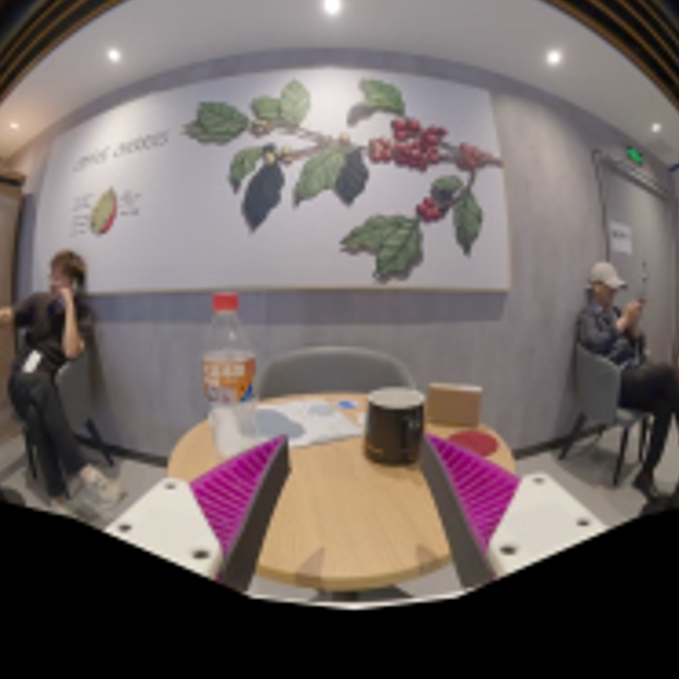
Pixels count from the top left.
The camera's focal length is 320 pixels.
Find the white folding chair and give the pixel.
I'd need a view that shows the white folding chair, and this one doesn't.
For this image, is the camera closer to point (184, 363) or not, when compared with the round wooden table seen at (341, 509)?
no
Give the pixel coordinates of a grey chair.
(334, 374)
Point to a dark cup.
(396, 428)
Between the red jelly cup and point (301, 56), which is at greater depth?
I can't see the red jelly cup here.
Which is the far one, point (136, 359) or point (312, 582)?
point (136, 359)
